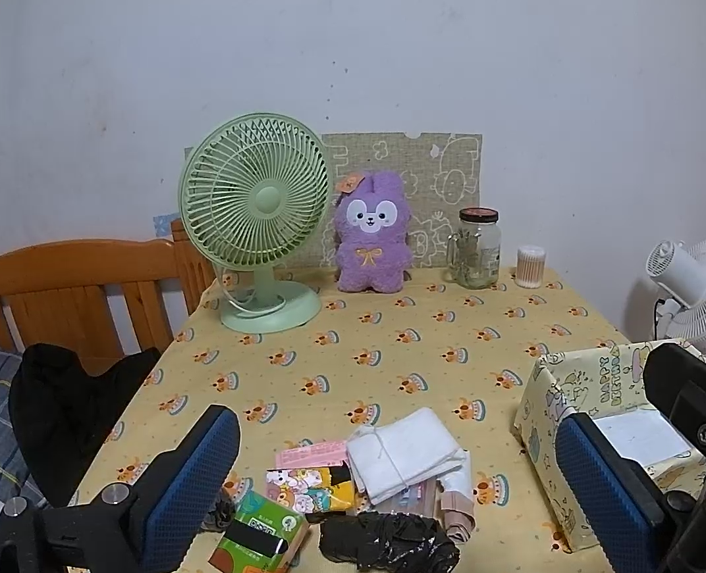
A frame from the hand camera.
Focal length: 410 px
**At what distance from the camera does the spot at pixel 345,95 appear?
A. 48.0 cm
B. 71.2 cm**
B. 71.2 cm

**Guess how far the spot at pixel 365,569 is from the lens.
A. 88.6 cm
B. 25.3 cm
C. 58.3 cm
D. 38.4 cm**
B. 25.3 cm

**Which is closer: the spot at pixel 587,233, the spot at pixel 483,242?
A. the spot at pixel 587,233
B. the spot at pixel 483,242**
B. the spot at pixel 483,242

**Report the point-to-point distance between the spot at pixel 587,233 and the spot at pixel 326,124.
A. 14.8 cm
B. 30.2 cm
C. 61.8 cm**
C. 61.8 cm

